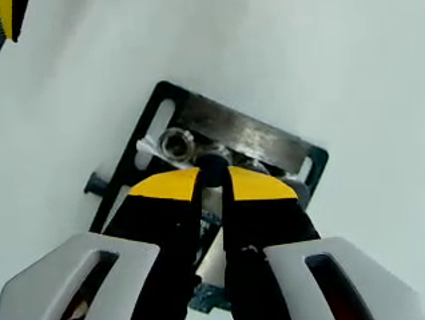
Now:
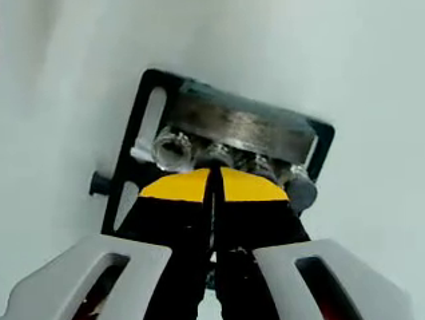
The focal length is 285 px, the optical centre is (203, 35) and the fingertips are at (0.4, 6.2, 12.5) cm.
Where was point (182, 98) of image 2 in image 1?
[191, 101]
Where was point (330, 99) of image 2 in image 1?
[327, 123]
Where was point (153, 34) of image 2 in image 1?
[169, 49]
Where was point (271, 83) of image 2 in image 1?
[272, 104]
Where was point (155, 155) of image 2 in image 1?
[160, 149]
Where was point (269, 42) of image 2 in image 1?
[273, 65]
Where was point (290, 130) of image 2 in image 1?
[289, 140]
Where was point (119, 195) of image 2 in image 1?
[113, 198]
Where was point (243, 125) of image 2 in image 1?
[246, 130]
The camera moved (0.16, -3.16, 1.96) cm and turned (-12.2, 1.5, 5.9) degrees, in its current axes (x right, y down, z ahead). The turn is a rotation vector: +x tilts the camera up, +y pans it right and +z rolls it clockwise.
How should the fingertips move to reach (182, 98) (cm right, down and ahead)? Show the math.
In image 1: (191, 101)
Lens distortion: small
Corrected for the turn = (191, 101) rotated by (12.2, -1.5, -5.9) degrees = (188, 41)
Parallax in y = 41 - 98 = -57 px
Pixels from centre = 41 - 35 = 6 px
Depth = (focal length * move down - pixels from centre * move ahead) / parallax = (285 * (-3.16) - 6 * 1.96) / (-57) = (-900.6 - 11.76) / (-57) = -912.36 / (-57) = 16.0 cm
Right of the camera = (x - centre x) * depth / focal length = (182 - 203) * 16.0 / 285 = -1.2 cm
Down from the camera = (y - centre y) * depth / focal length = (98 - 35) * 16.0 / 285 = 3.5 cm
Offset = (right, down, depth) - fingertips = (-1.2, 3.5, 16.0) - (0.4, 6.2, 12.5) = (-1.6, -2.7, 3.5) cm
Is that point where the fingertips would close? no
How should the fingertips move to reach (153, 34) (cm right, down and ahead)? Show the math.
In image 1: (169, 49)
Lens distortion: small
Corrected for the turn = (169, 49) rotated by (12.2, -1.5, -5.9) degrees = (159, -8)
Parallax in y = -8 - 34 = -42 px
Pixels from centre = -8 - 35 = -43 px
Depth = (focal length * move down - pixels from centre * move ahead) / parallax = (285 * (-3.16) - (-43) * 1.96) / (-42) = (-900.6 - (-84.28)) / (-42) = -816.32 / (-42) = 19.4 cm
Right of the camera = (x - centre x) * depth / focal length = (153 - 203) * 19.4 / 285 = -3.4 cm
Down from the camera = (y - centre y) * depth / focal length = (34 - 35) * 19.4 / 285 = -0.1 cm
Offset = (right, down, depth) - fingertips = (-3.4, -0.1, 19.4) - (0.4, 6.2, 12.5) = (-3.8, -6.3, 6.9) cm
Is that point where the fingertips would close? no
